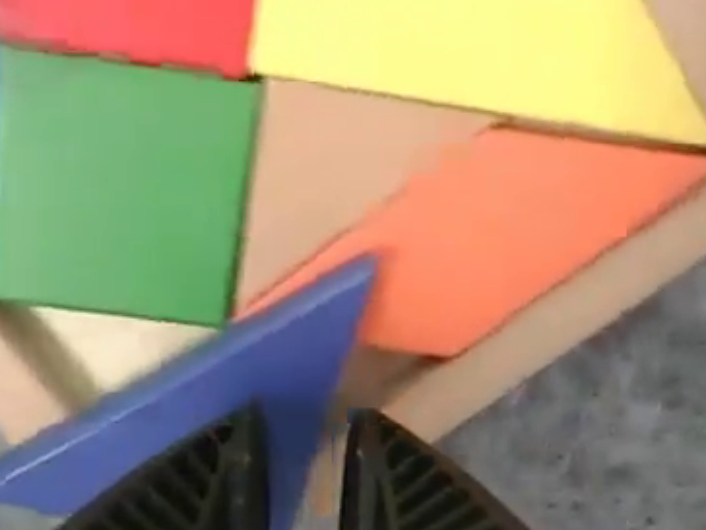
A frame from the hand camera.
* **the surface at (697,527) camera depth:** 15.4cm
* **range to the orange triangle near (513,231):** 13.3cm
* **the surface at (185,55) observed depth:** 12.3cm
